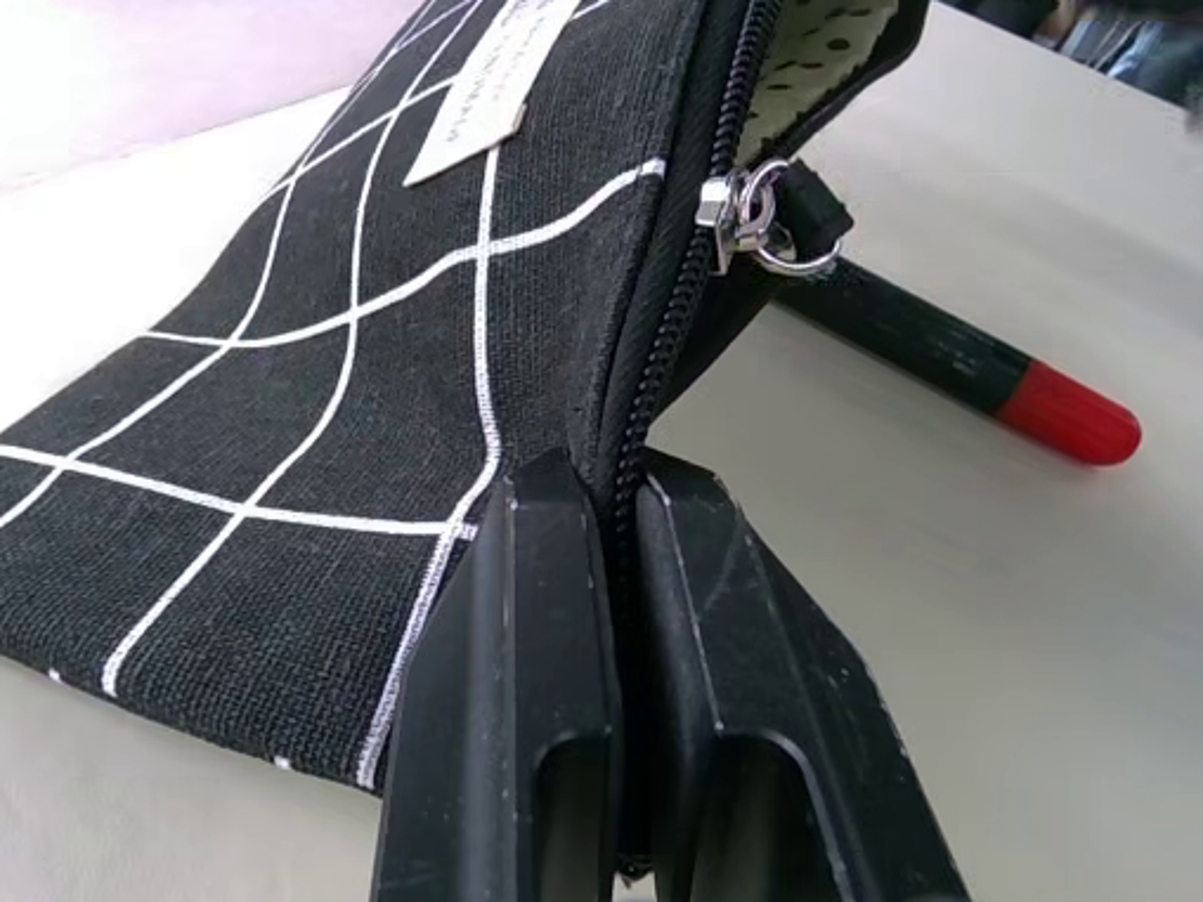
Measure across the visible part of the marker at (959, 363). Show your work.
True span ≈ 1.9 cm
Endpoints: (943, 393), (978, 329)
Span in pixels = √((978 - 943)² + (393 - 329)²) = 73 px
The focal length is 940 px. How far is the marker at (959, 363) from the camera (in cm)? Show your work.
Depth = focal length · true span / span in pixels = 940 · 1.9 / 73 = 24.5 cm
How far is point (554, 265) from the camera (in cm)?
11.6
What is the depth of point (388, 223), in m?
0.16
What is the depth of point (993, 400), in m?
0.24
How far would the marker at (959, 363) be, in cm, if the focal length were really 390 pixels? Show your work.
Depth = focal length · true span / span in pixels = 390 · 1.9 / 73 = 10.2 cm
